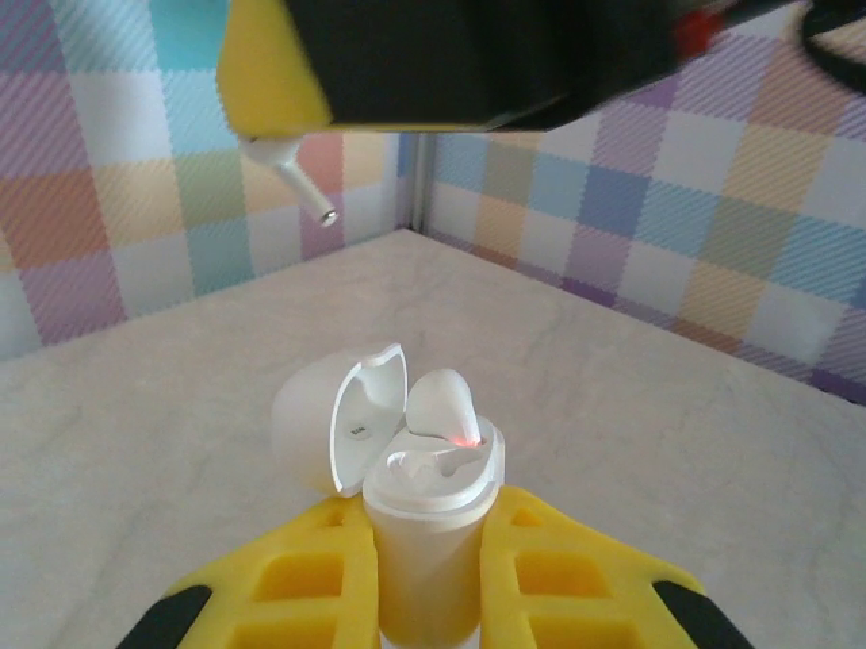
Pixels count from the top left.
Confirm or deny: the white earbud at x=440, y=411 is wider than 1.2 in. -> no
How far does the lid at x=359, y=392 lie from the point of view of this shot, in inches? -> approximately 3.8 in
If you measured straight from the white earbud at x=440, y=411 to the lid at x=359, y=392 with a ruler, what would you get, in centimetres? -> approximately 1.5 cm
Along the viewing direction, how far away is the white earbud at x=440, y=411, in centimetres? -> approximately 9.6 cm
